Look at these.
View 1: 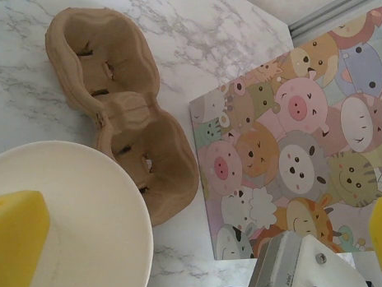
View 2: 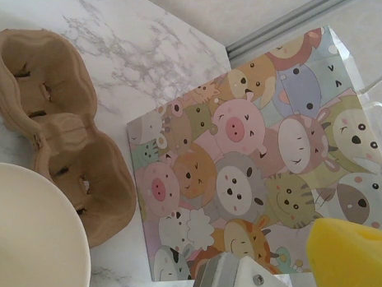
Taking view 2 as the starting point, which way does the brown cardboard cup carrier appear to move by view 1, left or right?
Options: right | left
right
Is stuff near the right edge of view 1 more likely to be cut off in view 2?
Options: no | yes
no
